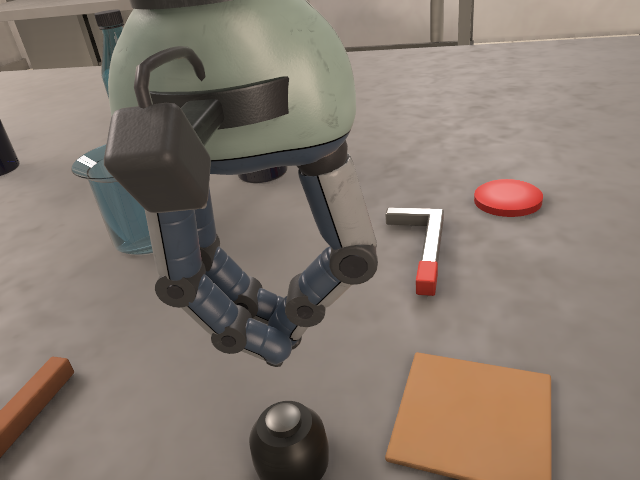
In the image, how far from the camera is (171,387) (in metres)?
0.377

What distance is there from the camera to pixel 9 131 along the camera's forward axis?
98.0cm

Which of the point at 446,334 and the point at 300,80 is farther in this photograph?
the point at 446,334

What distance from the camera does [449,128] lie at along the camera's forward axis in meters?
0.744

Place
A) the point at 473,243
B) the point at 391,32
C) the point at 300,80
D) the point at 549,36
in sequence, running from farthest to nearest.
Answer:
the point at 391,32, the point at 549,36, the point at 473,243, the point at 300,80

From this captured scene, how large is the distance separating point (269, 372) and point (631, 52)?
958 millimetres

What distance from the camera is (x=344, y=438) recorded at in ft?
1.062

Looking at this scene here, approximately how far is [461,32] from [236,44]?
2.817m

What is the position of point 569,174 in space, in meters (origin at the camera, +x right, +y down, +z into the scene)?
(0.281, -0.074, 0.585)

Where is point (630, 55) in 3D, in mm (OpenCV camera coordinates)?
(566, -336, 949)

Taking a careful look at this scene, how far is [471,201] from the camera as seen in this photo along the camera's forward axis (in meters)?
0.558

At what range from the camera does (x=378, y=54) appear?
1173mm

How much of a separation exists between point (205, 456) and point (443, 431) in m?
0.147

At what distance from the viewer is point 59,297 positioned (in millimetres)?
491

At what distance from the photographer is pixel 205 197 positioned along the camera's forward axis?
13.7 centimetres

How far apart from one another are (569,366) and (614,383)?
0.028 m

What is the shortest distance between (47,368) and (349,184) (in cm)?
30.3

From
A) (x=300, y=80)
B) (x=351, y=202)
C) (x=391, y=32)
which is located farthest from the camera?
(x=391, y=32)

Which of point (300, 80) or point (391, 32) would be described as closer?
point (300, 80)

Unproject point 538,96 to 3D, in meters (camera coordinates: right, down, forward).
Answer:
(0.343, -0.225, 0.817)

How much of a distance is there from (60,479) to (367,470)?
0.189 m

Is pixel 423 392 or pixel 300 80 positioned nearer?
pixel 300 80

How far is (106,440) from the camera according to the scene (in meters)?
0.343
